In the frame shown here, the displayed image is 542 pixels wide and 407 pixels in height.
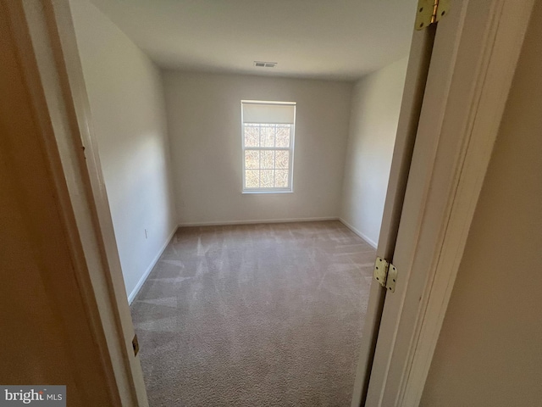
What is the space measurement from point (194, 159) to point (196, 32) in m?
1.91

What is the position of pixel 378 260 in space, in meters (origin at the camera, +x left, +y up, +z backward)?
(-0.36, -0.19, -0.73)

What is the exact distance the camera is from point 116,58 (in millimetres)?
1953

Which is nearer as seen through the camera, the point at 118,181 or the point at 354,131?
the point at 118,181

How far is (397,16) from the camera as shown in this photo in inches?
68.2

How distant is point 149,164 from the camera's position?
2691mm

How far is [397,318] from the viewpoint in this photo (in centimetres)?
67

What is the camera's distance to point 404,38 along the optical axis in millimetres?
2117

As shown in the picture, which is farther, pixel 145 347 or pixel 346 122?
pixel 346 122

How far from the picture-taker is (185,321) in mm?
1899

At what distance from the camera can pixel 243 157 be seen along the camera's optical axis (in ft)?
12.6

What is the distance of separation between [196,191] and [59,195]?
3502mm

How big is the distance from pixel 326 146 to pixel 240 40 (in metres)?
2.28

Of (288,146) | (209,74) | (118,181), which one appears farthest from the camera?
(288,146)

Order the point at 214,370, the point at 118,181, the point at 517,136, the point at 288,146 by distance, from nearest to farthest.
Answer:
the point at 517,136, the point at 214,370, the point at 118,181, the point at 288,146

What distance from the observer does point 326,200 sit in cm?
427

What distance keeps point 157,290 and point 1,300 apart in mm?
2062

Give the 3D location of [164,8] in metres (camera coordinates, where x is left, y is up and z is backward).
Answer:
(0.81, 1.49, -1.67)

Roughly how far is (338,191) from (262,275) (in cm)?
246

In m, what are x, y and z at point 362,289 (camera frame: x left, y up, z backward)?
(-0.98, -0.92, -2.34)

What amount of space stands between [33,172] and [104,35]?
2.11 metres

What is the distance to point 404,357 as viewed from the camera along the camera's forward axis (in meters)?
0.66

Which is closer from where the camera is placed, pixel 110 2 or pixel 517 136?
pixel 517 136
